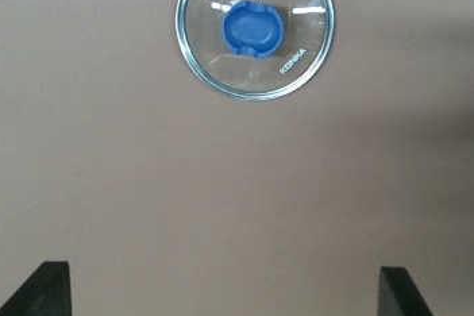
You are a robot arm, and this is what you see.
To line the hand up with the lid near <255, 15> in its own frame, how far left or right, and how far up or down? It's 0.7 centimeters right and 11.3 centimeters up in the gripper's frame.
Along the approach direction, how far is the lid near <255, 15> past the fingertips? The lid near <255, 15>: 36.4 centimeters.
